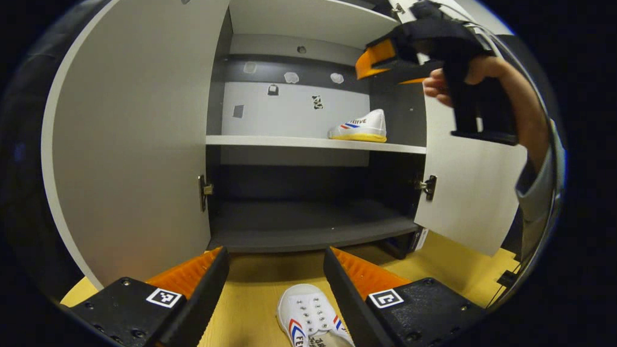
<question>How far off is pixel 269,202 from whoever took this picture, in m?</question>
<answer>0.499m</answer>
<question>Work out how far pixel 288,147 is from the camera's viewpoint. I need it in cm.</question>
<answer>54.3cm</answer>
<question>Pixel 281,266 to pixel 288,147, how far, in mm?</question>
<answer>359mm</answer>
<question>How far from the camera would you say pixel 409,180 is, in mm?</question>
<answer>433mm</answer>
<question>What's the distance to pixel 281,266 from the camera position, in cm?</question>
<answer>38.6cm</answer>
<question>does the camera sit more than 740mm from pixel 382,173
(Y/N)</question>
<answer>N</answer>
